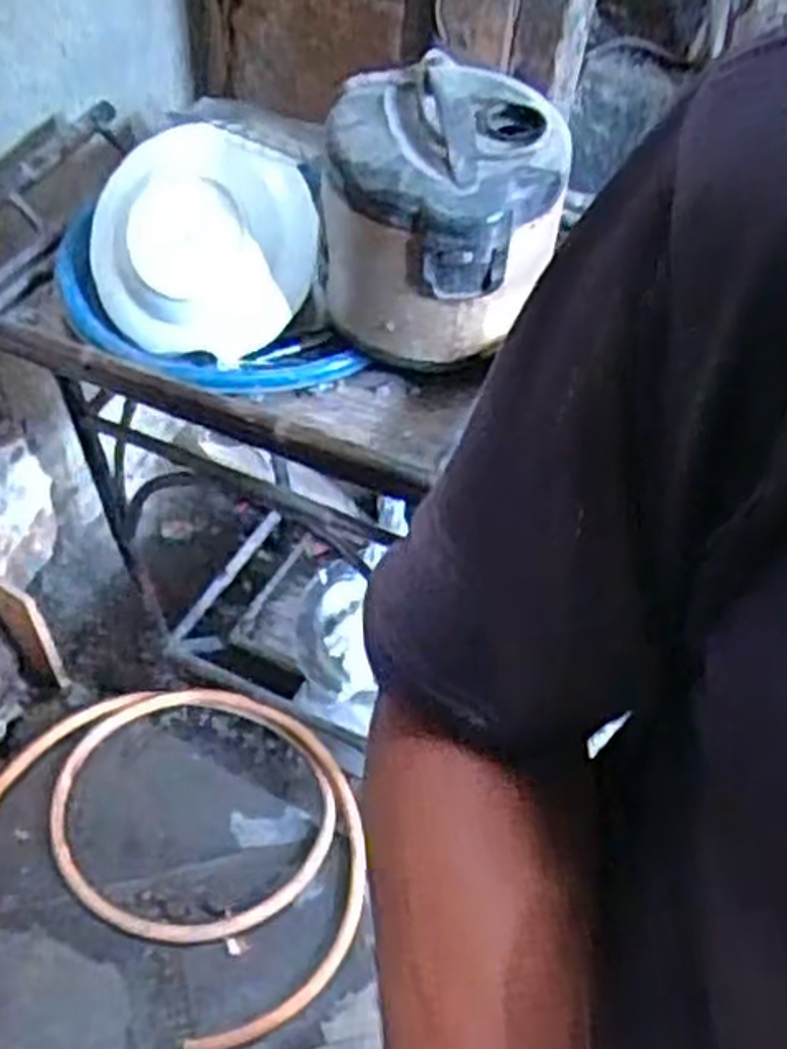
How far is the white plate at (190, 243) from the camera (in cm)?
101.0
